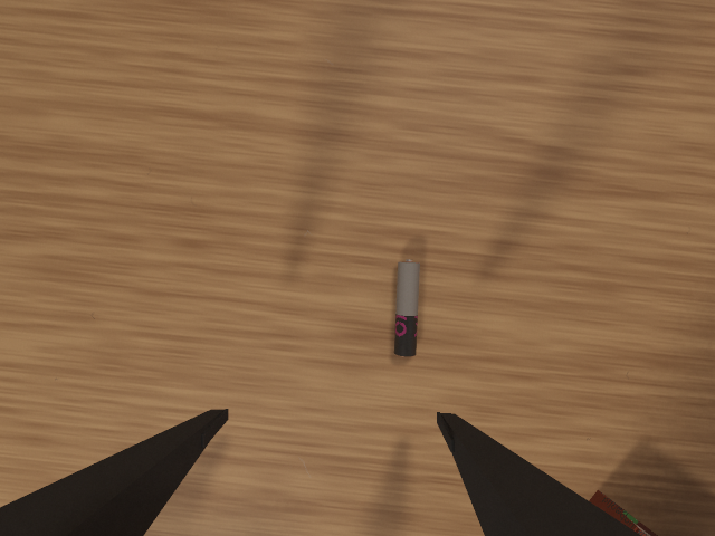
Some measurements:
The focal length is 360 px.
[request] Estimate how far from the lens the battery located at x=407, y=308 is. Report lengths in inches. Round it.
[reply] 7
[request] How far away does the point at x=305, y=266 sit from the point where this was shot, in inches? Round it.
[reply] 7
[request] From the camera, how far is the point at x=340, y=318, in inches? Round it.
[reply] 7
[request] What distance separates the point at x=122, y=436 from the camera, in inches? Round it.
[reply] 7
[request] Tell me the distance from the viewpoint to the point at x=63, y=444. Report lengths in inches. Round it.
[reply] 7
[request] Checking: how far is the point at x=27, y=58 from my camera right now, in inches? Round it.
[reply] 7
[request] The point at x=355, y=390 closer than 8.9 inches to the lens?
[reply] Yes
